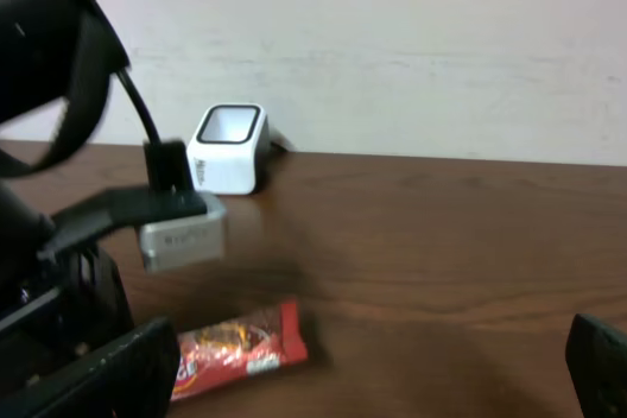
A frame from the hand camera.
how far away is the red TOP snack pack at column 241, row 348 from the camera in this shot
(in m) Answer in a sentence.

The z-distance from the camera to the red TOP snack pack at column 241, row 348 is 0.258 meters.

Sideways adjustment for the red TOP snack pack at column 241, row 348? (in m) Answer in a sentence.

For the fingers to line up with the red TOP snack pack at column 241, row 348, the hand should shift 0.085 meters left.

